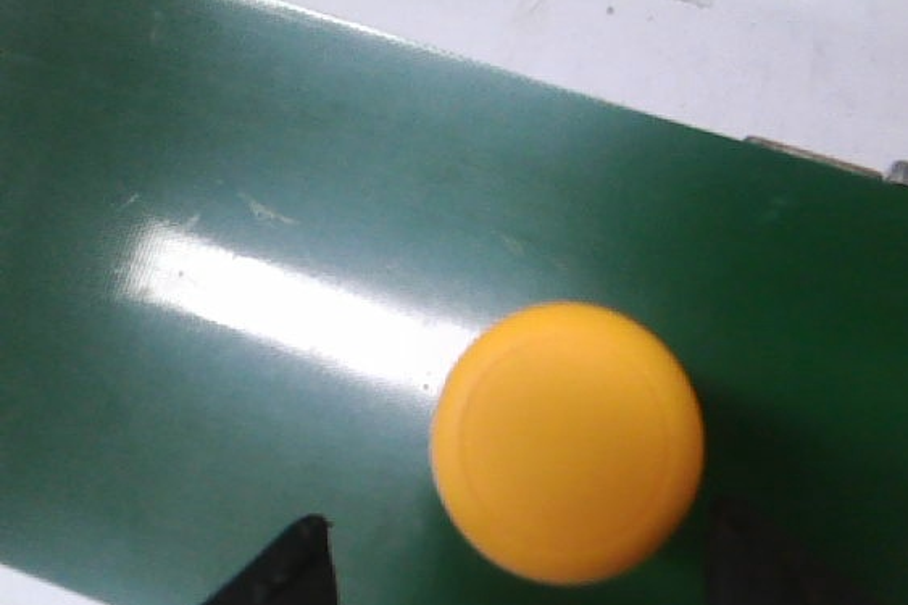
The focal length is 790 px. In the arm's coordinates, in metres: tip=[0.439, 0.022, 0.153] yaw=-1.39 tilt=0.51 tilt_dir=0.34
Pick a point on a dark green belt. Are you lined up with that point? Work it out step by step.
Dark green belt: pixel (244, 178)
Where the gripper would land: (526, 569)
Gap right in the picture ≈ -0.069 m
Gap up in the picture ≈ 0.086 m
Picture right, in the arm's axes = (cos(yaw), sin(yaw)) = (cos(-1.39), sin(-1.39)) = (0.180, -0.984)
Picture up, in the arm's axes = (-sin(yaw), cos(yaw)) = (0.984, 0.180)
Move = gap right * picture right + gap up * picture up = -0.069 * (0.180, -0.984) + 0.086 * (0.984, 0.180) = (0.072, 0.083) m
Goal = tip + move = (0.439, 0.022) + (0.072, 0.083) = (0.511, 0.105) m
Length of the move = sqrt(0.072^2 + 0.083^2) = 0.110 m
Lined up (within 0.02 m)? 0.110 >= 0.02, so no
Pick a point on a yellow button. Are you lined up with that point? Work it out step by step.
Yellow button: pixel (570, 439)
Where the gripper would land: (526, 569)
Gap right in the picture ≈ 0.008 m
Gap up in the picture ≈ 0.019 m
Picture right, in the arm's axes = (cos(yaw), sin(yaw)) = (cos(-1.39), sin(-1.39)) = (0.180, -0.984)
Picture up, in the arm's axes = (-sin(yaw), cos(yaw)) = (0.984, 0.180)
Move = gap right * picture right + gap up * picture up = 0.008 * (0.180, -0.984) + 0.019 * (0.984, 0.180) = (0.020, -0.004) m
Goal = tip + move = (0.439, 0.022) + (0.020, -0.004) = (0.459, 0.018) m
Length of the move = sqrt(0.020^2 + (-0.004)^2) = 0.02040 m
Lined up (within 0.02 m)? 0.02040 >= 0.02, so no
